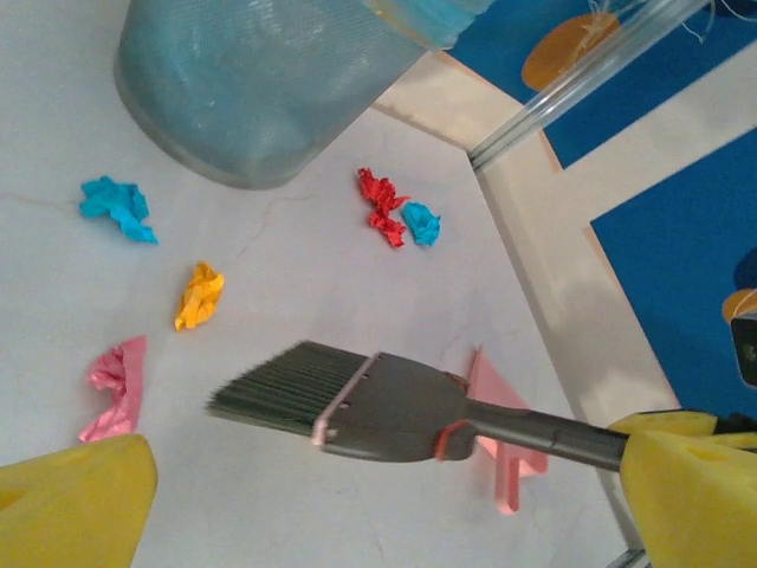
- The flat pink dustpan at [508, 476] — how far ahead of the fingertips along the approach axis?
1. 106.3 centimetres 2. 28.1 centimetres 3. 54.7 centimetres 4. 206.6 centimetres
- 2. 28.1 centimetres
- Where's the bristles at [284, 385] relative to the claw, left or right?
1. left 2. right
- 1. left
- what in-plane offset gets the end effector aligned with the flat pink dustpan at [508, 476] in the wrist cam view
1. left 13.1 centimetres, up 32.0 centimetres 2. right 13.1 centimetres, down 32.0 centimetres 3. left 13.1 centimetres, down 32.0 centimetres 4. right 13.1 centimetres, up 32.0 centimetres
- 2. right 13.1 centimetres, down 32.0 centimetres
